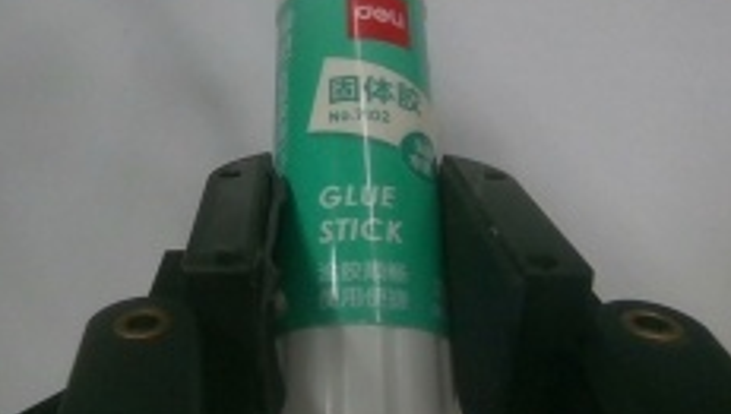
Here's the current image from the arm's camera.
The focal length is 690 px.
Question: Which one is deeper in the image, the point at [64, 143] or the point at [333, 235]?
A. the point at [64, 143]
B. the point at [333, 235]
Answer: A

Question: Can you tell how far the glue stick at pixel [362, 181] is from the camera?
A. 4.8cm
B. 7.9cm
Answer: B

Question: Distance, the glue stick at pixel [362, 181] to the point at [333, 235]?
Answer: 0.7cm

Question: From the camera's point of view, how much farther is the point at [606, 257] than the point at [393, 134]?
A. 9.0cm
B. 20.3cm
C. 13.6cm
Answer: A

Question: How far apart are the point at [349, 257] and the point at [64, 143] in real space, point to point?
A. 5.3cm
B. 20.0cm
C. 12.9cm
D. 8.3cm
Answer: C

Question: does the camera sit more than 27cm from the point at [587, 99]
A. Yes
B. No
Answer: B

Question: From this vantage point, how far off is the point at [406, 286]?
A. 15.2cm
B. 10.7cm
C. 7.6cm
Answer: C

